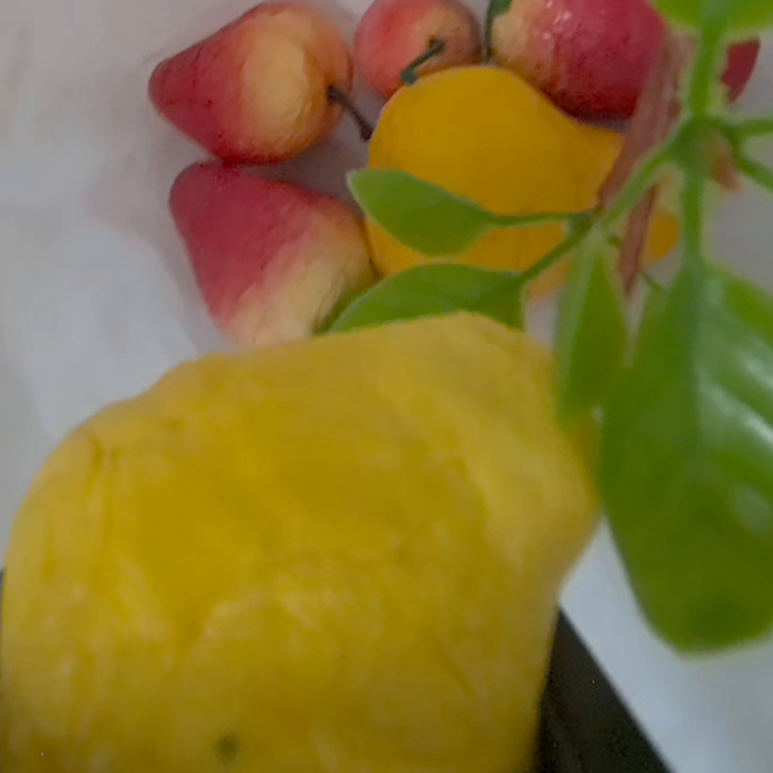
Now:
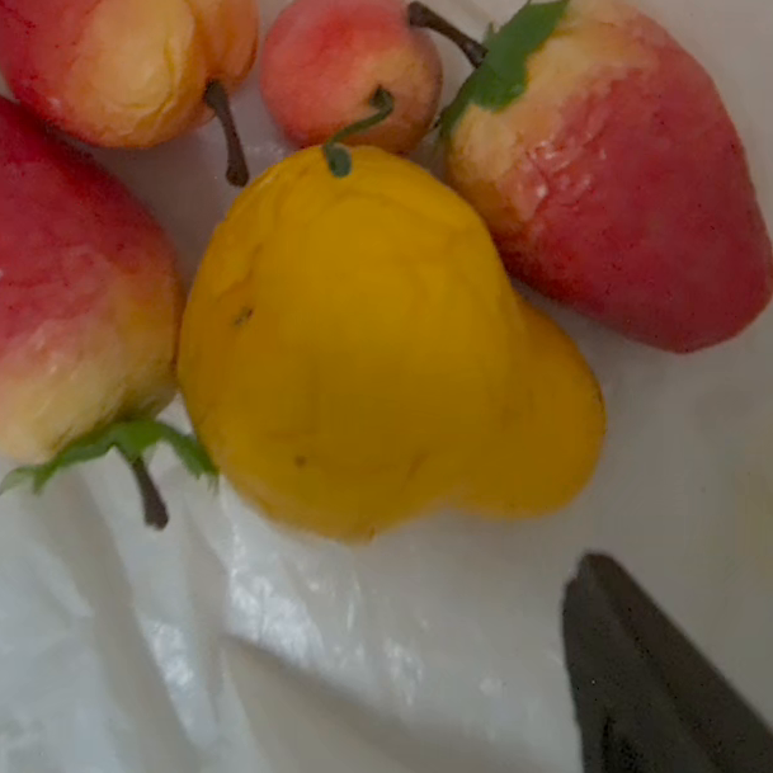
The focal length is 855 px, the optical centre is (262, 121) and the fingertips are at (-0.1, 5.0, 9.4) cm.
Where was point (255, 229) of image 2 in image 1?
[379, 142]
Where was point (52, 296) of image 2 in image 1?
[280, 232]
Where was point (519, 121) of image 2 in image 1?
[520, 8]
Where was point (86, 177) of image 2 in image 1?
[275, 181]
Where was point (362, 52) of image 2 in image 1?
[411, 22]
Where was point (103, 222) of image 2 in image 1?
[295, 193]
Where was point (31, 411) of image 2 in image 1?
[292, 306]
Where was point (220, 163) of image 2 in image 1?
[353, 133]
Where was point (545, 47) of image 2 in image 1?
out of view
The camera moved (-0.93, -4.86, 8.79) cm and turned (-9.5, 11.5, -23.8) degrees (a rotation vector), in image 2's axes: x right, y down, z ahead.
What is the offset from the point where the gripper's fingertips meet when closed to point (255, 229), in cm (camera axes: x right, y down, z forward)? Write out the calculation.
In image 1: (379, 142)
Lens distortion: small
Without the rotation = (379, 142) rotated by (9.5, -11.5, 23.8) degrees = (222, 14)
Shift in y = 14 − 229 = -215 px
Pixels from centre = 14 − 121 = -107 px
Depth = (focal length × move down − pixels from centre × move ahead) / shift = (855 × (-4.86) − (-107) × 8.79) / (-215) = (-4155.3 − (-940.53)) / (-215) = -3214.77 / (-215) = 15.0 cm
Right of the camera = (x − centre x) × depth / focal length = (255 − 262) × 15.0 / 855 = -0.1 cm
Down from the camera = (y − centre y) × depth / focal length = (229 − 121) × 15.0 / 855 = 1.9 cm
From the fingertips = (right, down, depth) − fingertips = (-0.1, 1.9, 15.0) − (-0.1, 5.0, 9.4) = (0.0, -3.1, 5.6) cm
If I closed now, would that point be between the fingertips? no
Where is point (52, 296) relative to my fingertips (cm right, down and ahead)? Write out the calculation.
In image 1: (280, 232)
Lens distortion: small
Without the rotation = (280, 232) rotated by (9.5, -11.5, 23.8) degrees = (94, 56)
Shift in y = 56 − 296 = -240 px
Pixels from centre = 56 − 121 = -65 px
Depth = (focal length × move down − pixels from centre × move ahead) / shift = (855 × (-4.86) − (-65) × 8.79) / (-240) = (-4155.3 − (-571.35)) / (-240) = -3583.95 / (-240) = 14.9 cm
Right of the camera ≈ -3.7 cm
Down from the camera ≈ 2.9 cm
From the fingertips = (right, down, depth) − fingertips = (-3.7, 2.9, 14.9) − (-0.1, 5.0, 9.4) = (-3.6, -2.1, 5.5) cm
If I closed now, would that point be between the fingertips? no
